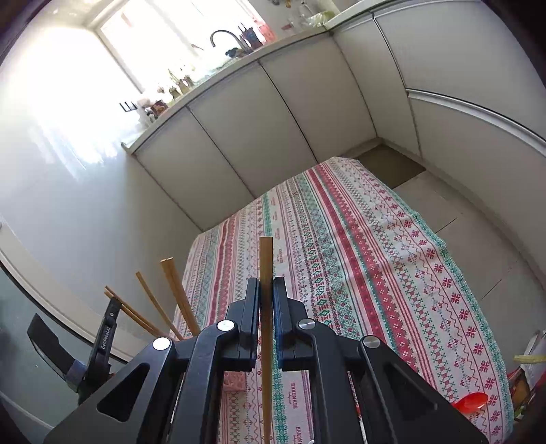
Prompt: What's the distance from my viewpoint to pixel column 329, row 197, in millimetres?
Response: 490 mm.

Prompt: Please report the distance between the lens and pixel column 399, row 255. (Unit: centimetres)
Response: 28 cm.

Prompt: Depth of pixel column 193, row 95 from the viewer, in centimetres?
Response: 79 cm.

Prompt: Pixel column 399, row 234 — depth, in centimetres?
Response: 32 cm.

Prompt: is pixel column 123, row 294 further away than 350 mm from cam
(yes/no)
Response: Yes.

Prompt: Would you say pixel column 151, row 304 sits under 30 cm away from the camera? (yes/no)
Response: No.

